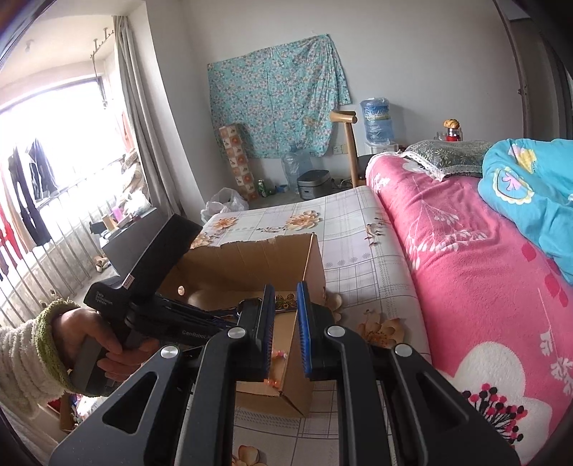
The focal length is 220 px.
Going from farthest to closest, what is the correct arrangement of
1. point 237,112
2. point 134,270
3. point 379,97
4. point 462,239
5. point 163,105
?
point 237,112 > point 379,97 > point 163,105 > point 462,239 > point 134,270

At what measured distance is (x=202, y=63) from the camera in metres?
1.635

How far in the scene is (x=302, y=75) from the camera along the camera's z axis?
5.221 feet

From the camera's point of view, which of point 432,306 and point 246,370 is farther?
point 432,306

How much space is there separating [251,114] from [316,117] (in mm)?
623

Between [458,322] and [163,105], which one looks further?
[163,105]

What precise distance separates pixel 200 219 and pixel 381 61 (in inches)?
88.73

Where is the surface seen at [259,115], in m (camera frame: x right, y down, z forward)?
(-0.238, -1.174, 1.889)

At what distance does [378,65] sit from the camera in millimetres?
1371

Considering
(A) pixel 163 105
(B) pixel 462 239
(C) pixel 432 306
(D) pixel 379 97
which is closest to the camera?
(C) pixel 432 306

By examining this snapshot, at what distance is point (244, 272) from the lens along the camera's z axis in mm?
381

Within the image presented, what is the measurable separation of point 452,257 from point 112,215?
2.118 meters

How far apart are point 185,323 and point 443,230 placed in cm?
43.9

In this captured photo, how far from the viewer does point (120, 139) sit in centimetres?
191.4

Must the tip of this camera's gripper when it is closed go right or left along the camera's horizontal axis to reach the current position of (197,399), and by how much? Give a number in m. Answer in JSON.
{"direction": "left", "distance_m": 0.025}

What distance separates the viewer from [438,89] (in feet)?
4.234

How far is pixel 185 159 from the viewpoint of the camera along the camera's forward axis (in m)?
1.672

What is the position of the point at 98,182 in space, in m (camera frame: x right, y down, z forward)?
(-2.269, -0.666, 1.912)

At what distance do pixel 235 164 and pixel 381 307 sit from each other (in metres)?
1.997

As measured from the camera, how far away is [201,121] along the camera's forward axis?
1824mm

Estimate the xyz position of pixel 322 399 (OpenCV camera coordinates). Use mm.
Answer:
(45, 192, 207)

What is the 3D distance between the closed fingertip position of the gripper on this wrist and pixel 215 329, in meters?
0.070

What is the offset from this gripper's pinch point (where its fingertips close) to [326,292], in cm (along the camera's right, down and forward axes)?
(7.0, 5.6, 23.0)

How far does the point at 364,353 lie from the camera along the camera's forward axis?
6.6 centimetres

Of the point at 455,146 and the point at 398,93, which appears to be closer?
the point at 455,146

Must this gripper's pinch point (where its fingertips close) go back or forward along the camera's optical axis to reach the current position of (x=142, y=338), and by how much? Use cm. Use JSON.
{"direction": "forward", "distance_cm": 2.0}

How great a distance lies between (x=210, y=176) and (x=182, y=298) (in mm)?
1773
